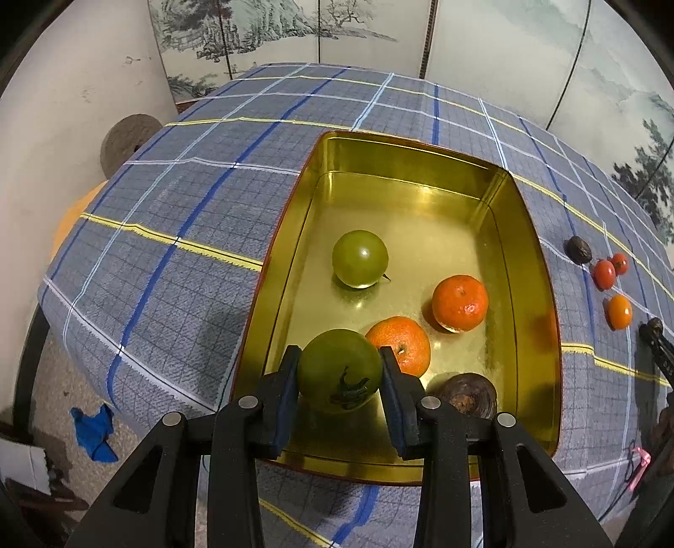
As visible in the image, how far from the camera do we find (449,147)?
0.274m

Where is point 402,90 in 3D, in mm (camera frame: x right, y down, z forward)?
(120, -361, 371)

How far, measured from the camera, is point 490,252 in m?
0.197

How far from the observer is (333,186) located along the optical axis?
223 millimetres

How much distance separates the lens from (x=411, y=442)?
6.3cm

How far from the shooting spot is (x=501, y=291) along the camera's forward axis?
18.0 cm

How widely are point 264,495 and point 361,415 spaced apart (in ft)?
0.264

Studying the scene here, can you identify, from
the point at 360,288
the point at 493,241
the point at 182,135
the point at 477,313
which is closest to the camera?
the point at 477,313

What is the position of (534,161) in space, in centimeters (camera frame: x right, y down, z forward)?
(31.5, -19.7, 28.9)

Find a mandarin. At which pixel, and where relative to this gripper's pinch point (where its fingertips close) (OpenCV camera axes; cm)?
[400, 346], offset (3.3, -0.3, -0.3)

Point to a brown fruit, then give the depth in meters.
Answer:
(470,394), 0.120 meters

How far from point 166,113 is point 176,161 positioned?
154.1 centimetres

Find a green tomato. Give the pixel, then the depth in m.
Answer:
[339, 370], 0.094 m

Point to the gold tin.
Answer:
[535,270]

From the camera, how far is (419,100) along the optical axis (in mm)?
351

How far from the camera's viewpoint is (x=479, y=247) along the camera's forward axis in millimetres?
199

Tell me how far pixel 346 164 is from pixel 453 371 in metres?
0.194

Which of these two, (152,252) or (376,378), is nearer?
(376,378)

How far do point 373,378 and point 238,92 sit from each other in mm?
534

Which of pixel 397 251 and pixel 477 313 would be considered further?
pixel 397 251

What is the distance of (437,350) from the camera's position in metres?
0.158
